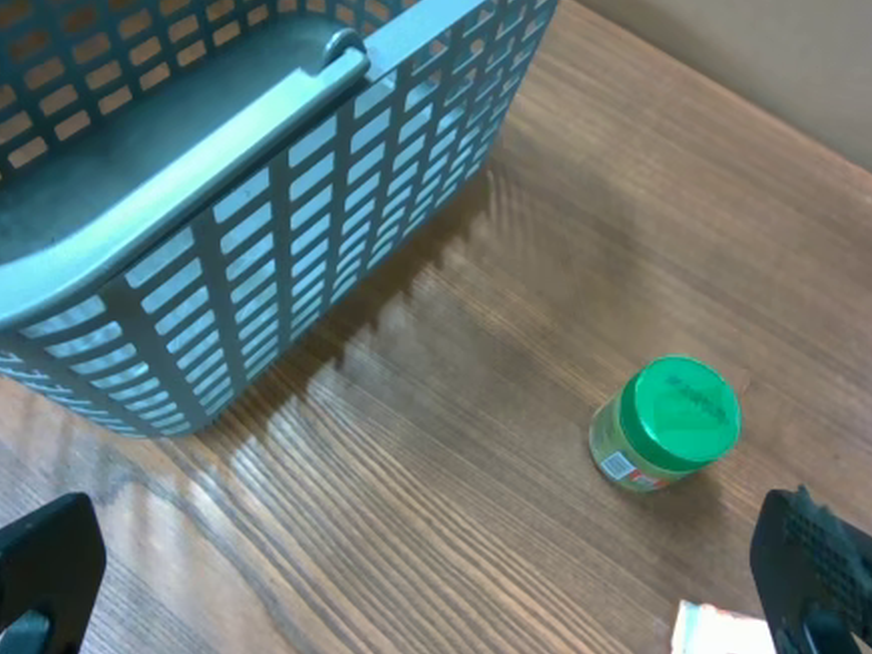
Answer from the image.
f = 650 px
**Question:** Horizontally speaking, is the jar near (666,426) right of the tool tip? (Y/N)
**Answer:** Y

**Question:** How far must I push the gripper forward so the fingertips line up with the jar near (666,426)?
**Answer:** 9.2 inches

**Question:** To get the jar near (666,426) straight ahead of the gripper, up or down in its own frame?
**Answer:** down

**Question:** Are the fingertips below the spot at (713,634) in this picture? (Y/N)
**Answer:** N

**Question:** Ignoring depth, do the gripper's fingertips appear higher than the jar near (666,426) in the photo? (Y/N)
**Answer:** N

